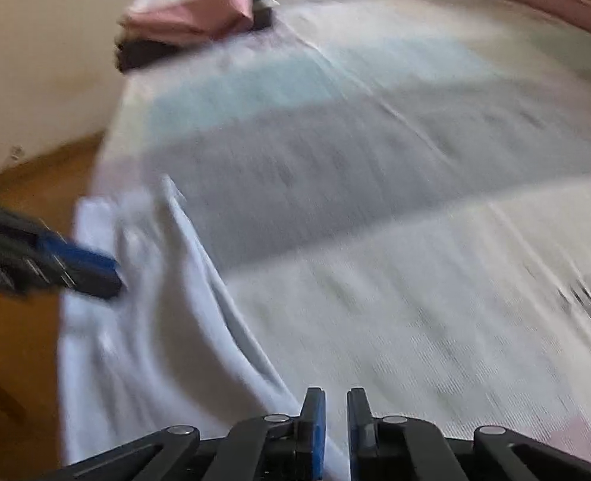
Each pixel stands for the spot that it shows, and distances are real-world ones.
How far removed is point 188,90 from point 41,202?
1.133 m

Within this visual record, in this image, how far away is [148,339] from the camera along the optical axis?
0.261 meters

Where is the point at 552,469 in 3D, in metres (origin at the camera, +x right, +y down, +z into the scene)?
(0.048, 0.042, 0.064)

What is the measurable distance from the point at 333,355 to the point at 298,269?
7.2 centimetres

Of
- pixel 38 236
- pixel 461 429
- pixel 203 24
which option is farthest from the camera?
pixel 203 24

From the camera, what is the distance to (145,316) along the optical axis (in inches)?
10.90

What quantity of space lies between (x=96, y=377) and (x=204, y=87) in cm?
45.7

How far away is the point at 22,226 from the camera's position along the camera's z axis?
27.7cm

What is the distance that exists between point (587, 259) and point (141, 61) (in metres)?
0.776

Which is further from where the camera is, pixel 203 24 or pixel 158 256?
pixel 203 24

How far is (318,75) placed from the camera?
0.557 metres

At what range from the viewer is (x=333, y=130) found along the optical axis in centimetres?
42.9

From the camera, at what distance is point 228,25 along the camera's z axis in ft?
2.383

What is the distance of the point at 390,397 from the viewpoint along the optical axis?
210 millimetres

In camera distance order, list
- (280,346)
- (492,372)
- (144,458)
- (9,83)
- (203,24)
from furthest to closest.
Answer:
1. (9,83)
2. (203,24)
3. (280,346)
4. (492,372)
5. (144,458)

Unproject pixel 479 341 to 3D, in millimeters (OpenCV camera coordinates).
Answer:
(102, 55, 227)

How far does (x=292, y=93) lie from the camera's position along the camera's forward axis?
1.703 ft

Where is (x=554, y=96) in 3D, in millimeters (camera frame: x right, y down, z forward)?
(312, -190, 461)

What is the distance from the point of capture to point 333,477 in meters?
0.175

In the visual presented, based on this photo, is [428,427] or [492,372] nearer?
[428,427]

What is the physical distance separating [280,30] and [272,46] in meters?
0.118

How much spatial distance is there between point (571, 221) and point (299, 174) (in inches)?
8.85

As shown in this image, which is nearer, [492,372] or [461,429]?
[461,429]
